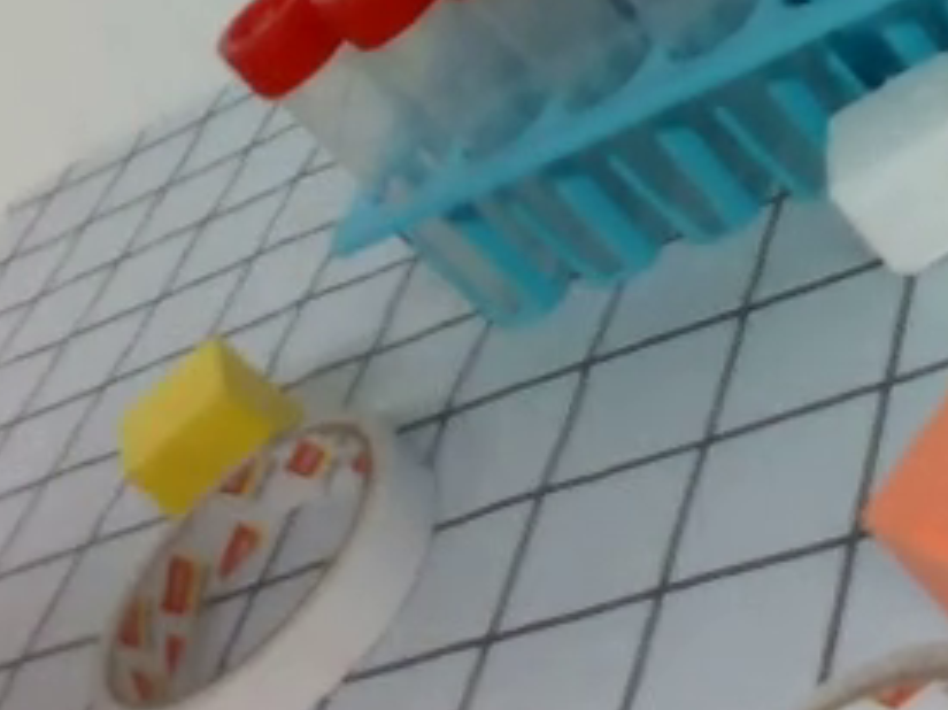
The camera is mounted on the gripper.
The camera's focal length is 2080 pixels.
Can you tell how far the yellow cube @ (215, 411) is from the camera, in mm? 520 millimetres, roughly.
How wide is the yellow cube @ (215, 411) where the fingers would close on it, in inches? I'd put it at 1.6 inches.
